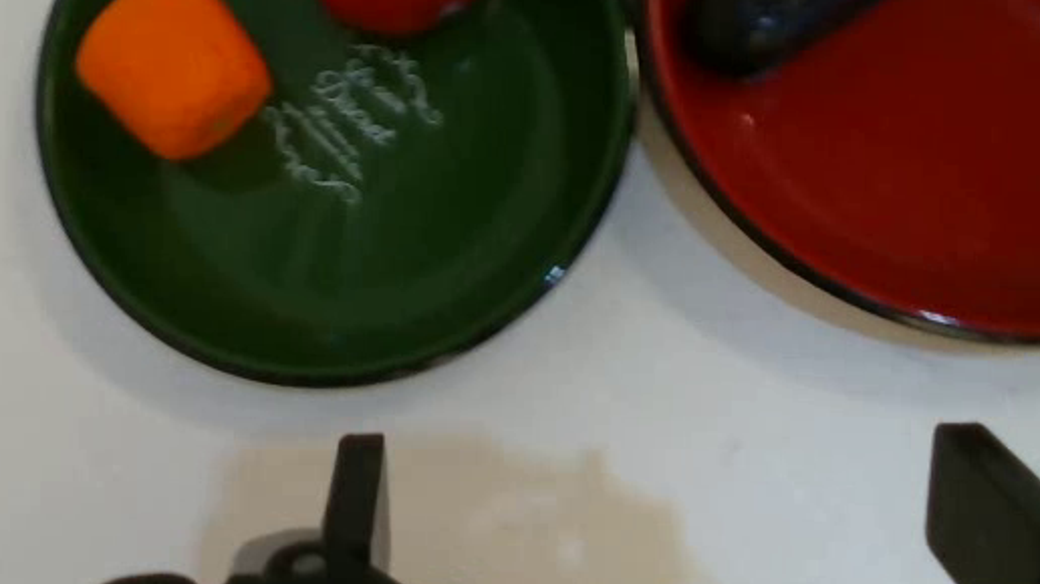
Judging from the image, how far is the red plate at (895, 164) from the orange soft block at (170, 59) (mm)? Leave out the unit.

259

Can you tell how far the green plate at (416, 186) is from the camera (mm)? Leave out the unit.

462

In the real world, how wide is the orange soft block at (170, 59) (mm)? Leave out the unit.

63

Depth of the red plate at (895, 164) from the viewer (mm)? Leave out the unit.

437

